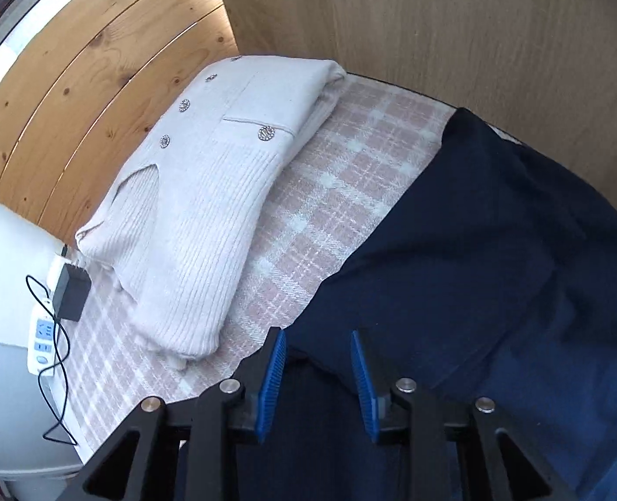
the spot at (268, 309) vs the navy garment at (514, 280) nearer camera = The navy garment at (514, 280)
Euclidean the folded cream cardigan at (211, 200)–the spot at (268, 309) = 87 mm
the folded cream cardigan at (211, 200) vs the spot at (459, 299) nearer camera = The spot at (459, 299)
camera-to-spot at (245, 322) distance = 188 mm
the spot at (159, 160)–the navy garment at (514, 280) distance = 293 mm
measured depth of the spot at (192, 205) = 182 mm
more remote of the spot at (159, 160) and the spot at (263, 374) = The spot at (159, 160)
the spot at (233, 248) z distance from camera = 171 mm
